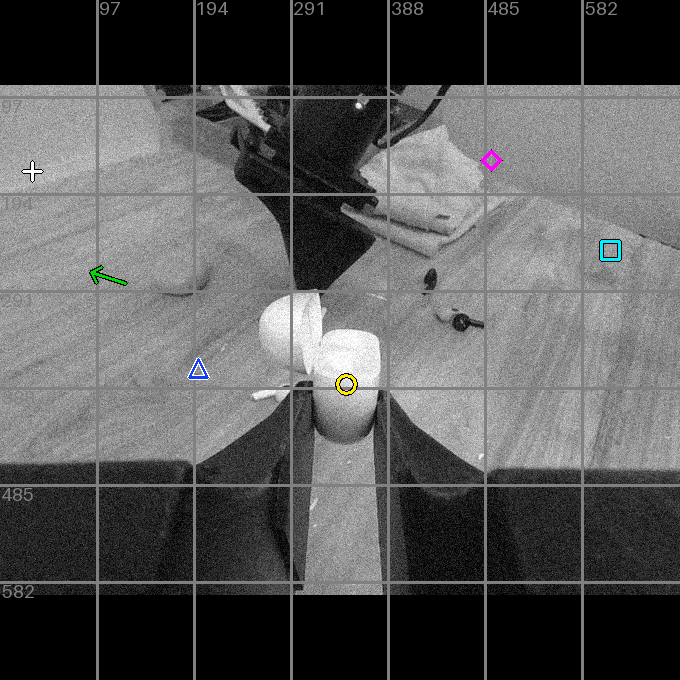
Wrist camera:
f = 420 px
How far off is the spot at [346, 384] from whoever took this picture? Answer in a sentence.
In camera coordinates, the spot at [346, 384] has a depth of 11.8 cm.
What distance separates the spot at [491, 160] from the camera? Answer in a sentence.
The spot at [491, 160] has a depth from the camera of 72.4 cm.
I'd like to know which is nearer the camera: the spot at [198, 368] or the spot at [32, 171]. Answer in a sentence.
Between the spot at [198, 368] and the spot at [32, 171], the lens is nearest to the spot at [198, 368].
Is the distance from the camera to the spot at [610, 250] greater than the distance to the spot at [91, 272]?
Yep.
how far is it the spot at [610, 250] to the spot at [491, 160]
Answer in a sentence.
The distance separating the spot at [610, 250] and the spot at [491, 160] is roughly 28.6 cm.
